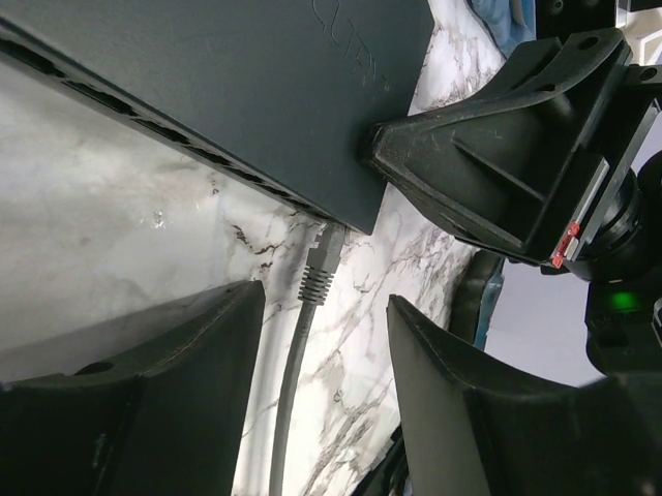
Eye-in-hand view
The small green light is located 20 cm from the end effector's fingertips.
